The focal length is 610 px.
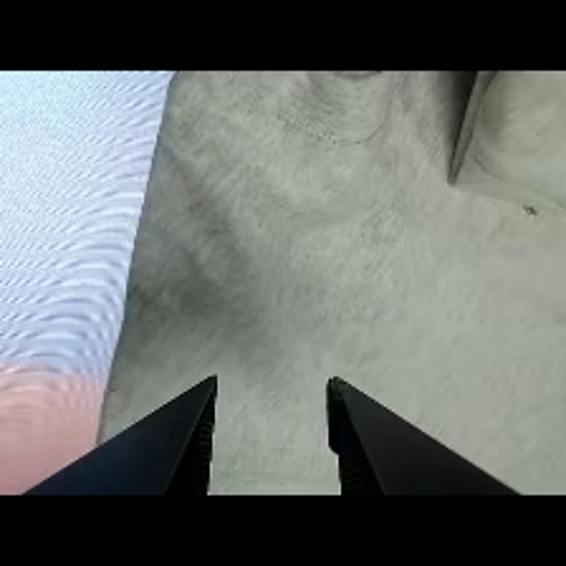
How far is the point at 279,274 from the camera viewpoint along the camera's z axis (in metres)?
0.262

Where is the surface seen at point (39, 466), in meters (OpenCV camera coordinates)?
(-0.087, 0.067, 0.233)

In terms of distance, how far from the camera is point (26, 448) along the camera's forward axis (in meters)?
0.228

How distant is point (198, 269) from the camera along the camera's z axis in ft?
0.782

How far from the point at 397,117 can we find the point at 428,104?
1.8 centimetres

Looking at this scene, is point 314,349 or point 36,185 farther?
point 314,349

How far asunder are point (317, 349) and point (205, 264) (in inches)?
3.16

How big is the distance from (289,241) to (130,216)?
71 millimetres

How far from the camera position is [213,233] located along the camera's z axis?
23.6 cm

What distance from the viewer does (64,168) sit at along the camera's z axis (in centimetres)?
20.5

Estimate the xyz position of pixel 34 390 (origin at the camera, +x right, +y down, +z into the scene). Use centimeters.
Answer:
(-8.5, 3.6, 22.4)

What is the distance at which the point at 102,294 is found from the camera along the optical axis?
22.6 centimetres

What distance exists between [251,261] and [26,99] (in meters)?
0.103

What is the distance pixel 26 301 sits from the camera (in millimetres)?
213

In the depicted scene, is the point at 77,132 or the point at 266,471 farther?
the point at 266,471

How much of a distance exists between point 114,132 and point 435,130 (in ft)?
0.505

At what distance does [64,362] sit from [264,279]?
0.286 ft

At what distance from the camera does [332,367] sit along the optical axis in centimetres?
30.0

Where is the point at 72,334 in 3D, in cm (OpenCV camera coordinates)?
(-7.2, 1.5, 22.6)

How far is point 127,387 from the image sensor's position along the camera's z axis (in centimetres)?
24.0
